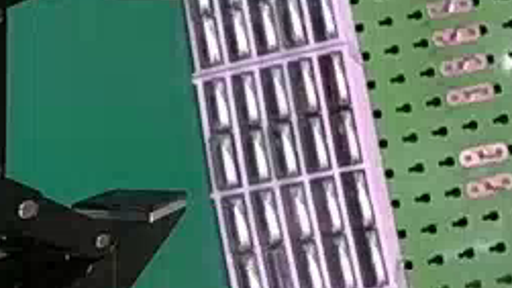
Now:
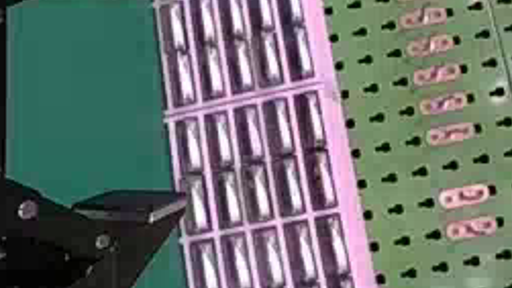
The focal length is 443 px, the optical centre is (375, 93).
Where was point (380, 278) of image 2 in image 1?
[401, 233]
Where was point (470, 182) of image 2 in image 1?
[489, 142]
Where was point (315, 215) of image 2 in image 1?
[340, 171]
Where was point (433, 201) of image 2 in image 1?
[453, 159]
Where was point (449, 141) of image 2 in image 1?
[469, 102]
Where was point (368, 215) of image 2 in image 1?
[389, 174]
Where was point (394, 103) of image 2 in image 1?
[415, 64]
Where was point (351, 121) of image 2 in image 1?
[372, 82]
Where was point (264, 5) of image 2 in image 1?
out of view
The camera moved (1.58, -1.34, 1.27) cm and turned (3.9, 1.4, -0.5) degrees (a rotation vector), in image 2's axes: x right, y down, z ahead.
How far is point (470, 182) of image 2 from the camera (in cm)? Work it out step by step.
Same point in image 1: (489, 142)
Lens distortion: small
Corrected for the turn = (489, 142) rotated by (-3.9, -1.4, 0.5) degrees = (478, 173)
Parallax in y = 173 - 182 = -9 px, too small to triangulate
Estimated depth ~ 69.6 cm
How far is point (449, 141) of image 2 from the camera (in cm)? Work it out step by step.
Same point in image 1: (469, 102)
Lens distortion: small
Corrected for the turn = (469, 102) rotated by (-3.9, -1.4, 0.5) degrees = (458, 133)
Parallax in x = 458 - 449 = 9 px, too small to triangulate
Estimated depth ~ 70.9 cm
